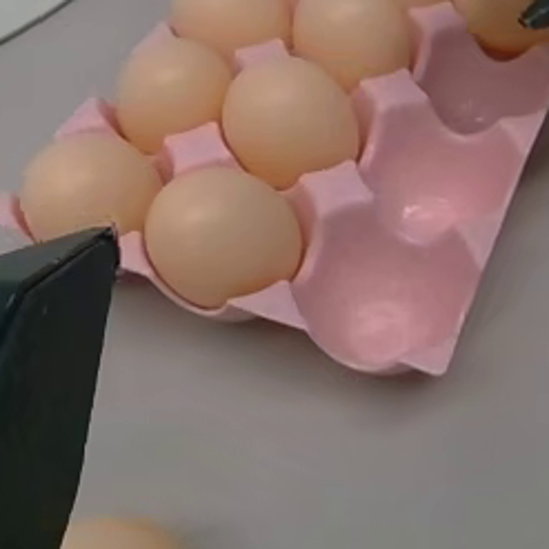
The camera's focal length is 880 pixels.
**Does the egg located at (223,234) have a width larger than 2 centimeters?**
yes

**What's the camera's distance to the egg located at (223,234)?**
223 millimeters

